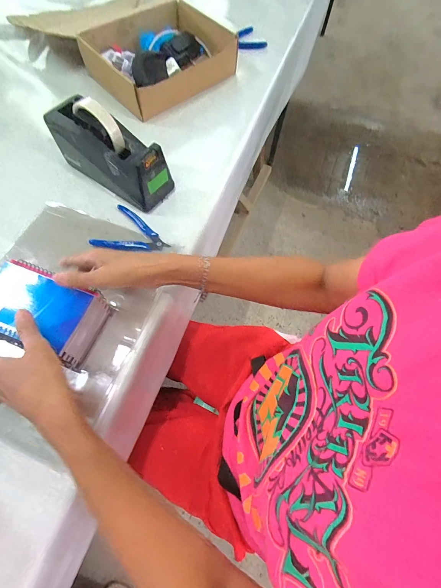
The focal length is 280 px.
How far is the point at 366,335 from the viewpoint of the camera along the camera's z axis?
0.773 ft

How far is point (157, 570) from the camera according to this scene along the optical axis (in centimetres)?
22.3

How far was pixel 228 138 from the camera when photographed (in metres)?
0.644

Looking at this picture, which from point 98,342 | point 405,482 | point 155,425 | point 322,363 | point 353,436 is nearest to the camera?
point 405,482

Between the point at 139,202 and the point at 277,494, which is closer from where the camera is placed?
the point at 277,494

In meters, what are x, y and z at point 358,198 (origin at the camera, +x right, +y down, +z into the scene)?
(0.725, -0.500, 1.469)

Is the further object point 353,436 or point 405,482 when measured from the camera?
point 353,436

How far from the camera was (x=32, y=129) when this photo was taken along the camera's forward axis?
21.72 inches

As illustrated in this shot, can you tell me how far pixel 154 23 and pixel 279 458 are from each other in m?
0.913

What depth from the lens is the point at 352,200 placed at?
1455 mm

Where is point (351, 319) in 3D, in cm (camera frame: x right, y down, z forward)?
(11.8, 2.3, 25.2)

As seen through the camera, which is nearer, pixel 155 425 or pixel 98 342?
pixel 98 342

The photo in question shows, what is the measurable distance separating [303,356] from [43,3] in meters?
1.090

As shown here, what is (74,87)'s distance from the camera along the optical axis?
1.998 ft

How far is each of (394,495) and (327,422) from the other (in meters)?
0.076

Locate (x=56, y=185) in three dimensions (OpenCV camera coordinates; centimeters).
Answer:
(-28.5, -18.8, 48.6)

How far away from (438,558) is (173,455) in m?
0.447

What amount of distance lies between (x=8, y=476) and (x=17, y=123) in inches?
24.41

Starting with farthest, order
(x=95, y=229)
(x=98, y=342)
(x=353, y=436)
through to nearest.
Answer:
(x=95, y=229)
(x=98, y=342)
(x=353, y=436)

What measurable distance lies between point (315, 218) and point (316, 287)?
4.241ft

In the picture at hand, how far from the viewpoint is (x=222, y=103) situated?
2.026 ft

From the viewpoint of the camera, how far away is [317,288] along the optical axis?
36.4 centimetres

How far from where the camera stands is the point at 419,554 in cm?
13.6
